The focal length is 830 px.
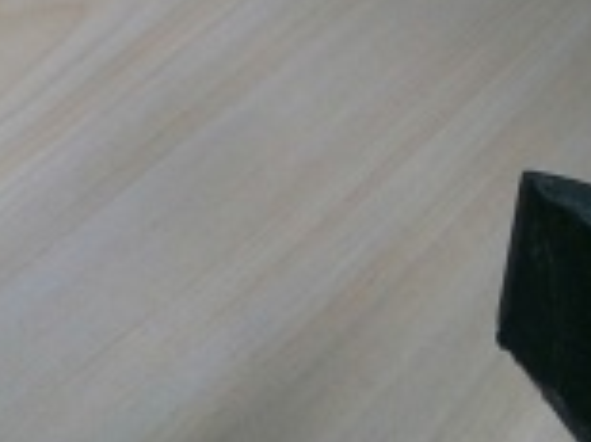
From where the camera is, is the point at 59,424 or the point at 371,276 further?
the point at 371,276

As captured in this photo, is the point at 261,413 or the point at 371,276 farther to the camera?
the point at 371,276

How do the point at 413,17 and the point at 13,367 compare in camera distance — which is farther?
the point at 413,17

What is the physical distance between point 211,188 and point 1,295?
53mm

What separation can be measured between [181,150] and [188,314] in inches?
1.63

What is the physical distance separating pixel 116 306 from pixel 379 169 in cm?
7.2

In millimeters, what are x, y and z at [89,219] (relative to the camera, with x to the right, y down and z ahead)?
(-45, 0, 179)

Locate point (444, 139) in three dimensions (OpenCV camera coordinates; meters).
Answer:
(0.035, -0.020, 0.211)

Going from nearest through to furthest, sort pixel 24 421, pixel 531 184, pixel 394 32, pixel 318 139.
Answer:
1. pixel 531 184
2. pixel 24 421
3. pixel 318 139
4. pixel 394 32

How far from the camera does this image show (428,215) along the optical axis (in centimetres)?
19.8

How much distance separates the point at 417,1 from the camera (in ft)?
0.767

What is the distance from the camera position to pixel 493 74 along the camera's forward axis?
22.5 centimetres

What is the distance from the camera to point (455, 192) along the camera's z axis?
203mm

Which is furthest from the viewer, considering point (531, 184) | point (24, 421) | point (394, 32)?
point (394, 32)

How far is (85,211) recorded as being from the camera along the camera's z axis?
179 millimetres

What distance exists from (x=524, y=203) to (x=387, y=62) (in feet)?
0.412

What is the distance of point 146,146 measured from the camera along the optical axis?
19.1cm

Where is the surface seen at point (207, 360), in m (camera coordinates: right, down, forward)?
(-0.018, 0.028, 0.169)

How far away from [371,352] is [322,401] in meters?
0.016

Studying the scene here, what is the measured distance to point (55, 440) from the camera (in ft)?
0.505

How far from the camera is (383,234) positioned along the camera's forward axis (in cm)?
19.3

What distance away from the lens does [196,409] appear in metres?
0.163

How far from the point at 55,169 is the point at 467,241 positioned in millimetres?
95
